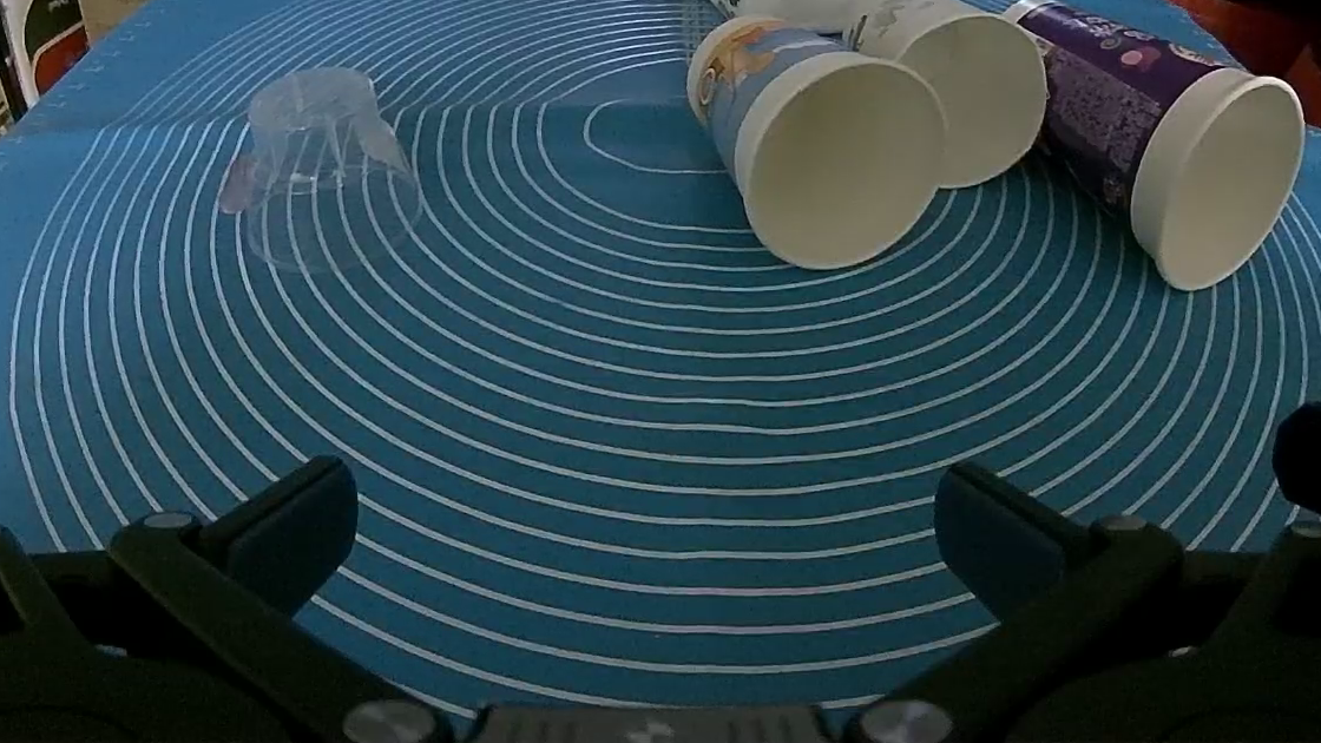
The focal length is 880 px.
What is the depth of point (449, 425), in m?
0.22
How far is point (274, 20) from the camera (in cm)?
43.9
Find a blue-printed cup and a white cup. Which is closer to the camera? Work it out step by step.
Blue-printed cup: at (829, 138), depth ≈ 25.4 cm
White cup: at (980, 64), depth ≈ 29.1 cm
Depths: 25.4 < 29.1
Closer: blue-printed cup
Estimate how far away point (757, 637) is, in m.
0.18
